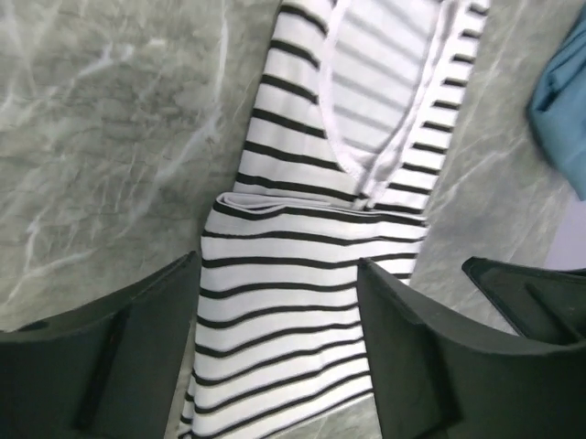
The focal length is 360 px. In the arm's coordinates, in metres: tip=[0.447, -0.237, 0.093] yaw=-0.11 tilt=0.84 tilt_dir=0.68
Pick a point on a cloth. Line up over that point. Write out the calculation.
Cloth: at (316, 205)
Going straight down, the gripper lands at: (205, 221)
Error right in the image: about 0.077 m
Error up in the image: about -0.001 m
Image right, in the arm's axes = (cos(yaw), sin(yaw)) = (cos(-0.11), sin(-0.11)) = (0.994, -0.110)
Image up, in the arm's axes = (-sin(yaw), cos(yaw)) = (0.110, 0.994)
Move = error right * image right + error up * image up = 0.077 * (0.994, -0.110) + (-0.001) * (0.110, 0.994) = (0.076, -0.009) m
Goal = tip + move = (0.447, -0.237) + (0.076, -0.009) = (0.523, -0.246) m
Distance to move = sqrt(0.076^2 + (-0.009)^2) = 0.077 m
Lined up before moving (within 0.02 m)? 0.077 >= 0.02, so no
